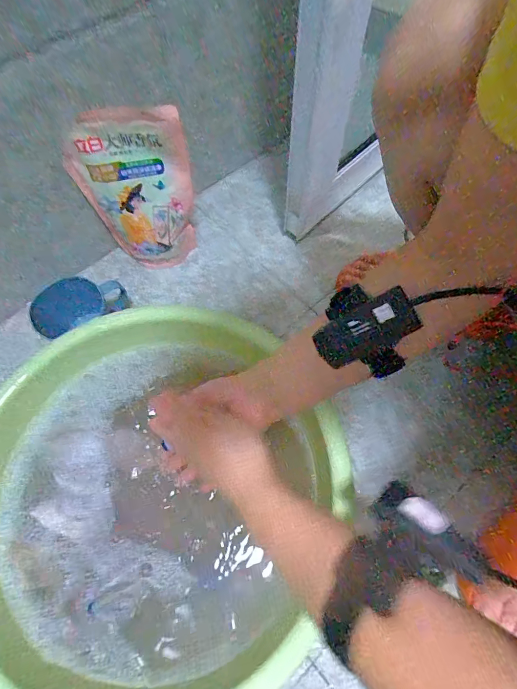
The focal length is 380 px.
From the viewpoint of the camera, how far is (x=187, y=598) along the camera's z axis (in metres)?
0.342

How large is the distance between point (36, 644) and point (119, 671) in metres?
0.077

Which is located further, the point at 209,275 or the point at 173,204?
the point at 209,275

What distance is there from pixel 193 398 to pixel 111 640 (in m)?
0.228

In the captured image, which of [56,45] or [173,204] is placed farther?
[173,204]

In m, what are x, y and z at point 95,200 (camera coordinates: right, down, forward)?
(-0.209, -0.185, 0.482)

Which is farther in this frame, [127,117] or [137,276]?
[137,276]

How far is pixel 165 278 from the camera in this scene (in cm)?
57.0

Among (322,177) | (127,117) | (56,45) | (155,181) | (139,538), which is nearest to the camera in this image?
(56,45)

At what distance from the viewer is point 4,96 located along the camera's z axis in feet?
1.186

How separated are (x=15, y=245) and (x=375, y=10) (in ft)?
1.656

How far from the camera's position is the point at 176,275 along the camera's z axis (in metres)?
0.572

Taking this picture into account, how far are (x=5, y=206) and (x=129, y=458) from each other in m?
0.345

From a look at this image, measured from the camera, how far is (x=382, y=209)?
0.609 meters

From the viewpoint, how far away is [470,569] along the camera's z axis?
0.219m

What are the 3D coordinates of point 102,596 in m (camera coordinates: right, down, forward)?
(-0.141, 0.229, 0.342)

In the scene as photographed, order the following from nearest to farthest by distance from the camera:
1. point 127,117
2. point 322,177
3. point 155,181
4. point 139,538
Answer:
point 139,538 < point 127,117 < point 155,181 < point 322,177

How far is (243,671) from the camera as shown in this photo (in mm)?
318

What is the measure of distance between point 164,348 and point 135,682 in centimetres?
30.7

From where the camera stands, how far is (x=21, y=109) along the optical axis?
380mm

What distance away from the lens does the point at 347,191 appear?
584mm

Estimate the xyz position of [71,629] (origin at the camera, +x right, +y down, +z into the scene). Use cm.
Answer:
(-16.5, 25.0, 33.0)

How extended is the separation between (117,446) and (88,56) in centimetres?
35.8
